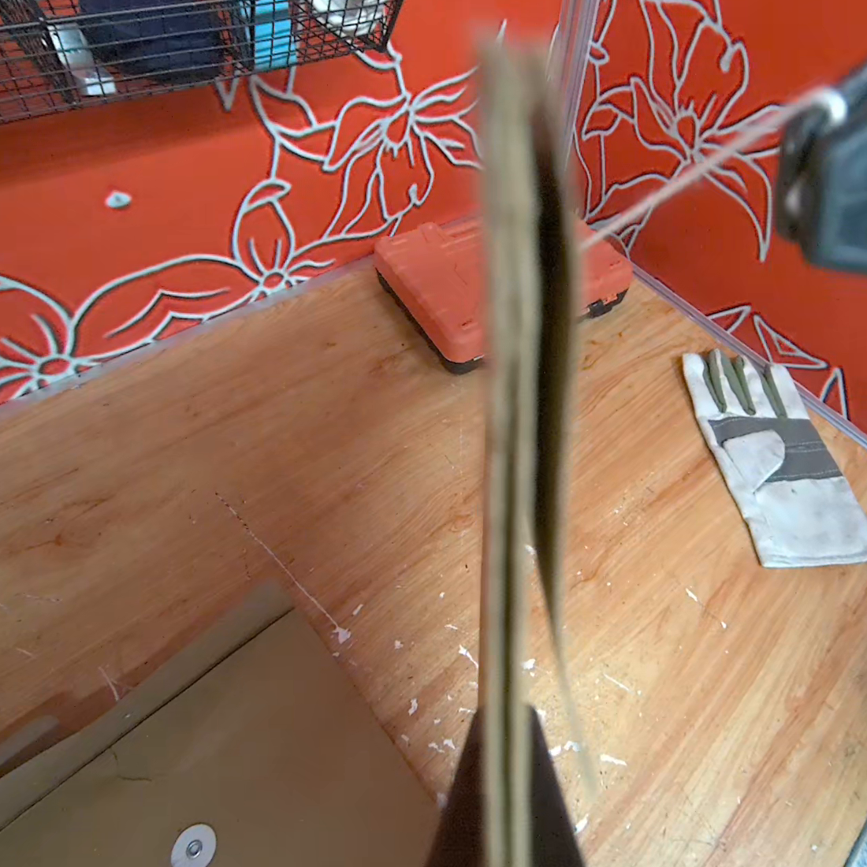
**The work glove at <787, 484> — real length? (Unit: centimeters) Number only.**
25

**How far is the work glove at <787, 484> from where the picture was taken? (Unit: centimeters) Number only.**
55

